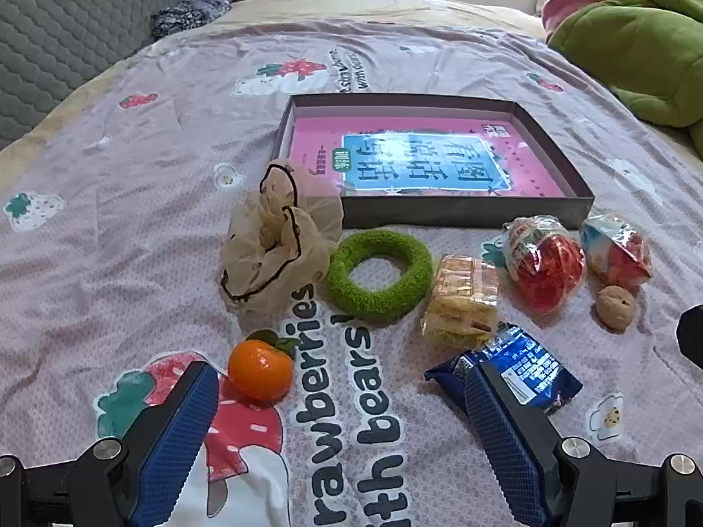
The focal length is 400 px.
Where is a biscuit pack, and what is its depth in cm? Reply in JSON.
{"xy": [462, 304], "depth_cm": 20.2}
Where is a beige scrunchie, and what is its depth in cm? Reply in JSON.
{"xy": [272, 249], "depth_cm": 27.5}
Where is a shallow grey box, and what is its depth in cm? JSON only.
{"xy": [465, 210], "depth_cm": 32.1}
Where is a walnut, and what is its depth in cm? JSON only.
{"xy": [617, 307], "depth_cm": 23.6}
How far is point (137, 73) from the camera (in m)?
0.651
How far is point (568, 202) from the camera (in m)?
0.317
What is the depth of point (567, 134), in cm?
47.2
